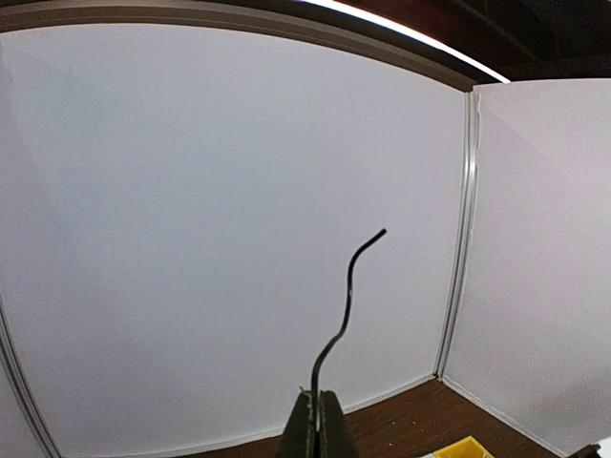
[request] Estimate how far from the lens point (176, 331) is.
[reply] 60 cm.
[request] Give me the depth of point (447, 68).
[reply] Roughly 326 cm from the viewpoint.
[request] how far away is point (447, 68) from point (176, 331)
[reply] I'd say 395 cm.
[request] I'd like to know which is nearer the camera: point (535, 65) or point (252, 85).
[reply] It looks like point (252, 85) is nearer.
